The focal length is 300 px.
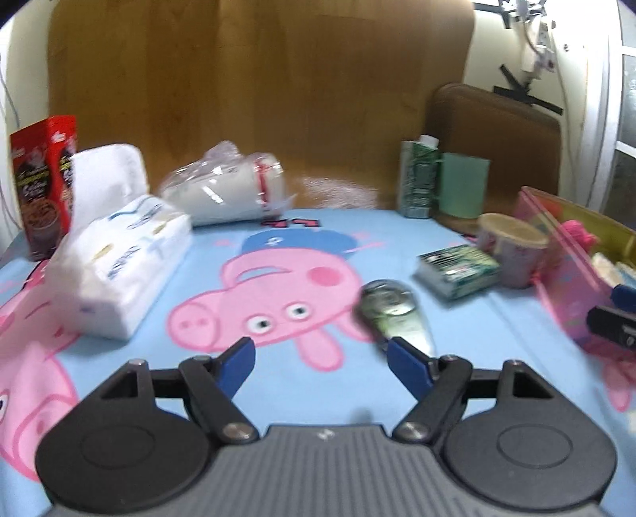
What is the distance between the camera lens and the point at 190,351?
0.185 metres

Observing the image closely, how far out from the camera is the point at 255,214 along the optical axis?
1.202ft

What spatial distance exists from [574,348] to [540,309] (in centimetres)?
5.8

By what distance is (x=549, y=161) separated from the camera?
0.472 meters

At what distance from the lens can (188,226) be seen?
11.60 inches

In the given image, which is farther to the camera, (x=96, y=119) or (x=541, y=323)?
(x=96, y=119)

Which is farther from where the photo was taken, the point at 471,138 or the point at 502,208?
the point at 502,208

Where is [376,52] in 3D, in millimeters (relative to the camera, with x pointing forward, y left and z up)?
(363, -79, 344)

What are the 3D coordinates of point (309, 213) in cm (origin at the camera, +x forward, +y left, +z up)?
(42.2, 2.3, 8.6)

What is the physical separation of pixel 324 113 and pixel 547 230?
36.0cm

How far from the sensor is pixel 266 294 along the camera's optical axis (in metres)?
0.247

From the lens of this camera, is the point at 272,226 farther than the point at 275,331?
Yes

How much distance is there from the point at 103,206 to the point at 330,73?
36.9 centimetres

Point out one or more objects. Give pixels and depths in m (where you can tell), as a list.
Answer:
- tin box (564, 270): 0.229 m
- red snack box (39, 183)
- paper cup (510, 246): 0.255 m
- clear soft pouch (393, 310)
- white tissue pack (119, 258): 0.188 m
- green tissue packet (457, 268): 0.253 m

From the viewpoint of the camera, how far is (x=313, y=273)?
0.918ft

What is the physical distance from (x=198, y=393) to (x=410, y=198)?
0.428 m

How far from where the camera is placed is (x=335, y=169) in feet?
1.549

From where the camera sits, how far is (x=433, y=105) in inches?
16.75
